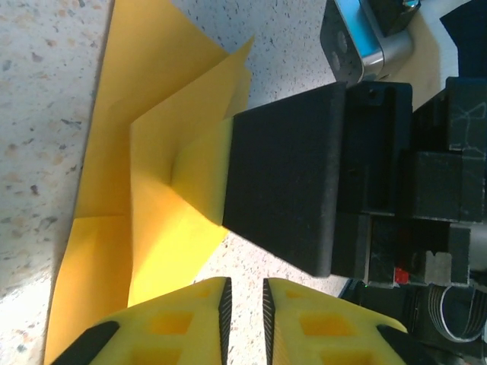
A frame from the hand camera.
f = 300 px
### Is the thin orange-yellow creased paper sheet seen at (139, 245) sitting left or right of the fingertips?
The thin orange-yellow creased paper sheet is positioned to the gripper's left.

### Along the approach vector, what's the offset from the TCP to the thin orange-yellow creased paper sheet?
Measured along the approach axis, the fingertips are short of the thin orange-yellow creased paper sheet by 34 millimeters.

